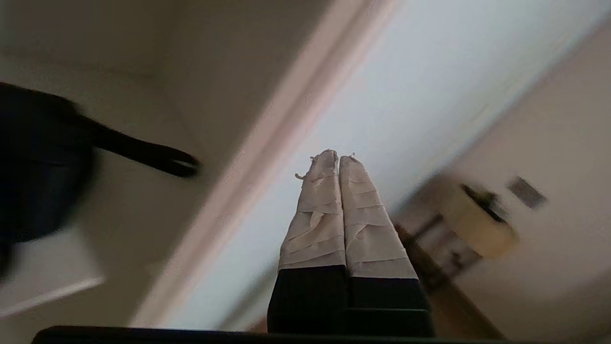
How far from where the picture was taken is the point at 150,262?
0.458m

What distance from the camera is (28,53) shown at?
0.537 m

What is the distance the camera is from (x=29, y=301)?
0.343 metres

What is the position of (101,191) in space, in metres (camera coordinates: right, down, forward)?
(-0.334, 0.025, 0.504)

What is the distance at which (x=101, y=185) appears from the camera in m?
0.511

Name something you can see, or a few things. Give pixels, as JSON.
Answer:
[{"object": "black bag", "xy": [37, 162]}]

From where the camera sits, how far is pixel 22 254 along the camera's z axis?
37.1 cm

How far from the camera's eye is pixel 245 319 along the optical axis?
2.415 ft

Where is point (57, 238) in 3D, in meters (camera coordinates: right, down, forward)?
(-0.330, 0.083, 0.409)

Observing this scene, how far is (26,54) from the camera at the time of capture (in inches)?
21.11

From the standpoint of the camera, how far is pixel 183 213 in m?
0.570
